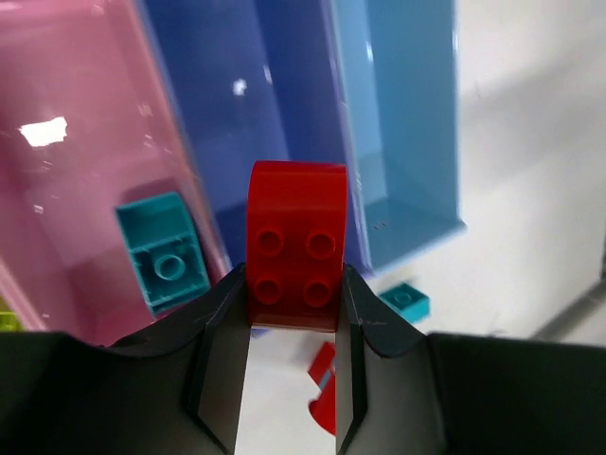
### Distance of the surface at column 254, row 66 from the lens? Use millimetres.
around 212 mm

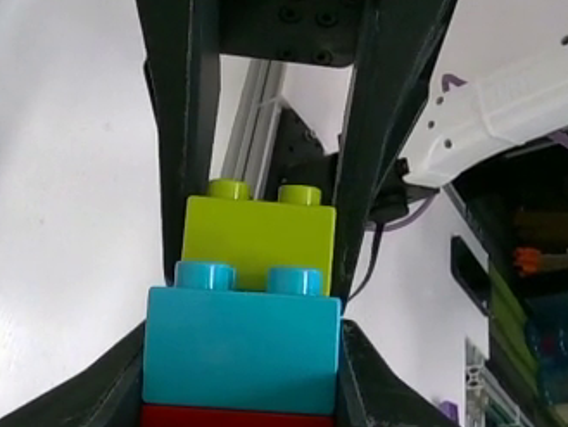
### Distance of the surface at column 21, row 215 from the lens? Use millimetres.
around 410 mm

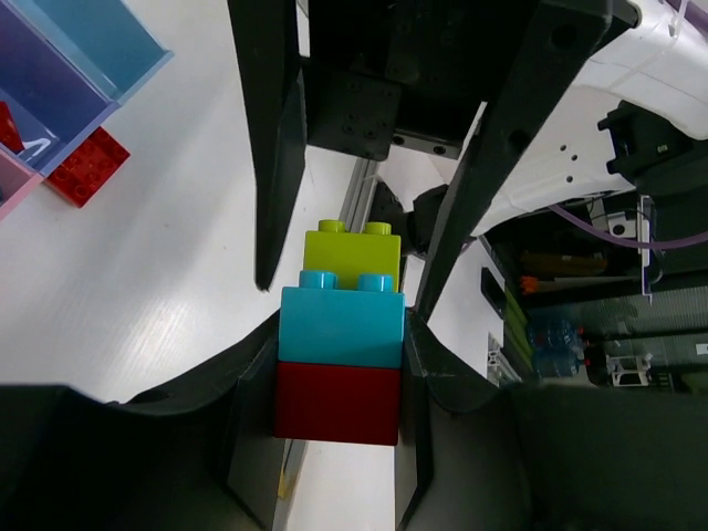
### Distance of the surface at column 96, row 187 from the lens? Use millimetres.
around 321 mm

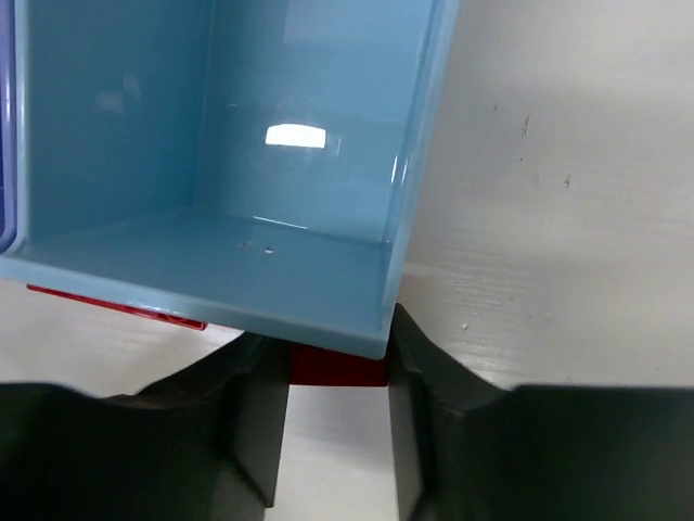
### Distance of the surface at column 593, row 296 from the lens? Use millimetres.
around 144 mm

